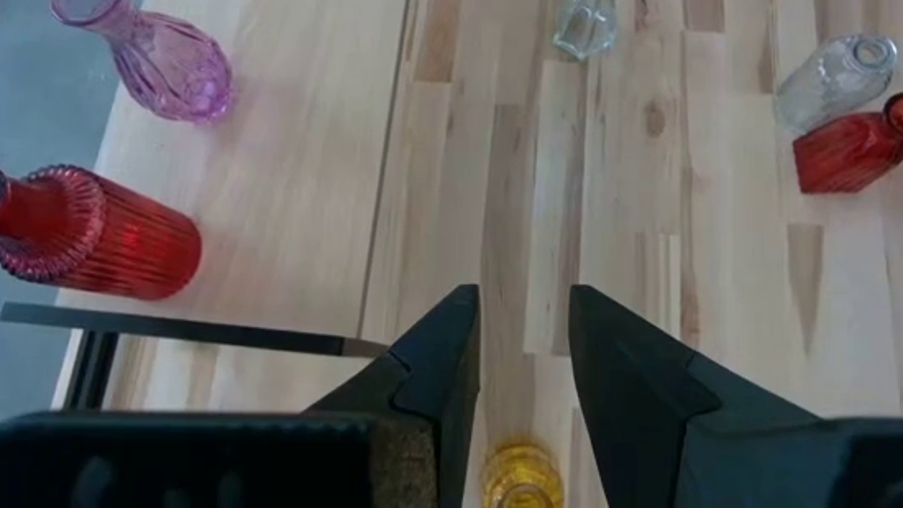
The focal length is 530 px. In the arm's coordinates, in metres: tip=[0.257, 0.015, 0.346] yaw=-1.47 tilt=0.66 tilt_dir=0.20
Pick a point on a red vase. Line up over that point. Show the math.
Red vase: pixel (87, 237)
Where the gripper would land: (526, 365)
Gap right in the picture ≈ -0.210 m
Gap up in the picture ≈ 0.051 m
Picture right, in the arm's axes = (cos(yaw), sin(yaw)) = (cos(-1.47), sin(-1.47)) = (0.101, -0.995)
Picture up, in the arm's axes = (-sin(yaw), cos(yaw)) = (0.995, 0.101)
Move = gap right * picture right + gap up * picture up = -0.210 * (0.101, -0.995) + 0.051 * (0.995, 0.101) = (0.030, 0.214) m
Goal = tip + move = (0.257, 0.015) + (0.030, 0.214) = (0.287, 0.229) m
Distance to move = sqrt(0.030^2 + 0.214^2) = 0.216 m
Lined up already (within 0.02 m)? 0.216 >= 0.02, so no
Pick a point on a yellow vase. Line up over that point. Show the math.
Yellow vase: pixel (529, 482)
Where the gripper would land: (526, 365)
Gap right in the picture ≈ 0.000 m
Gap up in the picture ≈ -0.074 m
Picture right, in the arm's axes = (cos(yaw), sin(yaw)) = (cos(-1.47), sin(-1.47)) = (0.101, -0.995)
Picture up, in the arm's axes = (-sin(yaw), cos(yaw)) = (0.995, 0.101)
Move = gap right * picture right + gap up * picture up = 0.000 * (0.101, -0.995) + (-0.074) * (0.995, 0.101) = (-0.074, -0.007) m
Goal = tip + move = (0.257, 0.015) + (-0.074, -0.007) = (0.183, 0.008) m
Distance to move = sqrt((-0.074)^2 + (-0.007)^2) = 0.074 m
Lined up already (within 0.02 m)? 0.074 >= 0.02, so no
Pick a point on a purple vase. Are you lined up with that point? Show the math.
Purple vase: pixel (171, 61)
Where the gripper would land: (526, 365)
Gap right in the picture ≈ -0.202 m
Gap up in the picture ≈ 0.162 m
Picture right, in the arm's axes = (cos(yaw), sin(yaw)) = (cos(-1.47), sin(-1.47)) = (0.101, -0.995)
Picture up, in the arm's axes = (-sin(yaw), cos(yaw)) = (0.995, 0.101)
Move = gap right * picture right + gap up * picture up = -0.202 * (0.101, -0.995) + 0.162 * (0.995, 0.101) = (0.141, 0.217) m
Goal = tip + move = (0.257, 0.015) + (0.141, 0.217) = (0.398, 0.232) m
Distance to move = sqrt(0.141^2 + 0.217^2) = 0.259 m
Lined up (within 0.02 m)? 0.259 >= 0.02, so no
